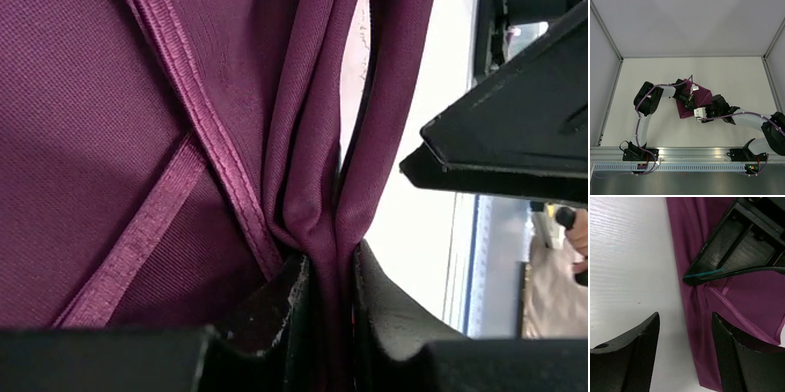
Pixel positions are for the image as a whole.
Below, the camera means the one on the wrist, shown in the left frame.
Input: Is the gripper more to the left than the stitched hem near (171, 29) is? Yes or no?
Output: No
Input: How much more must the gripper move forward for its fingers to be level with the stitched hem near (171, 29)?
Output: 5 millimetres
